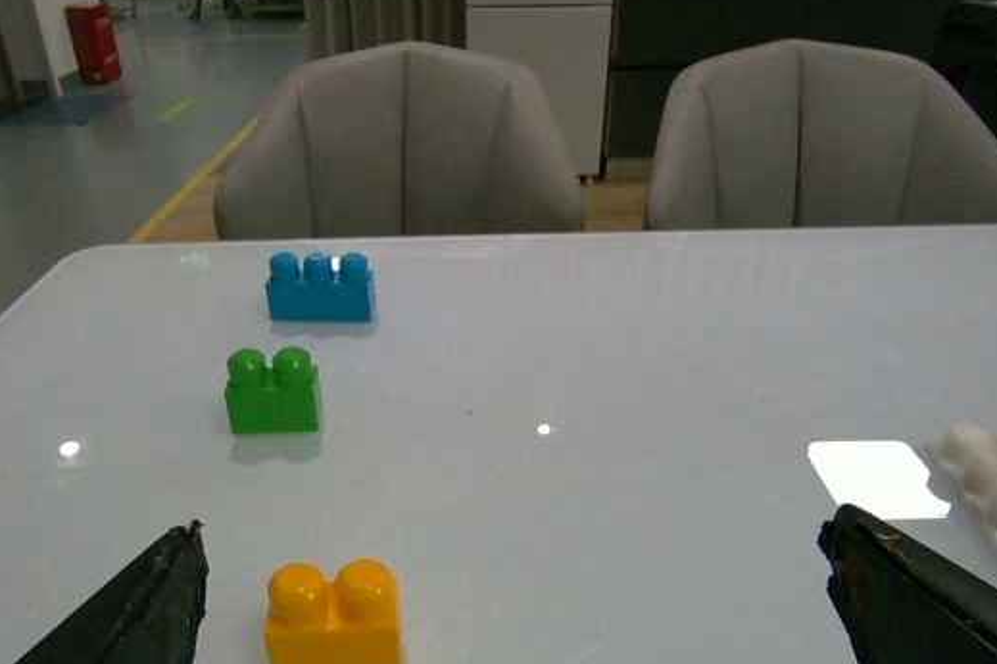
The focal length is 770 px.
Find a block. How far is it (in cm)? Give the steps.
Location: (331, 624)
Endpoints: (266, 626), (401, 618)
Apparent span = √((401 − 266)² + (626 − 618)²) = 135 px
Physical span ≈ 6.3 cm
Distance = focal length × physical span / apparent span = 770 × 6.3 / 135 = 35.9 cm
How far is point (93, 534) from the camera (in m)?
0.477
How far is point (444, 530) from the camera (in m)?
0.468
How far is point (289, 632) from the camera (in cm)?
35.5
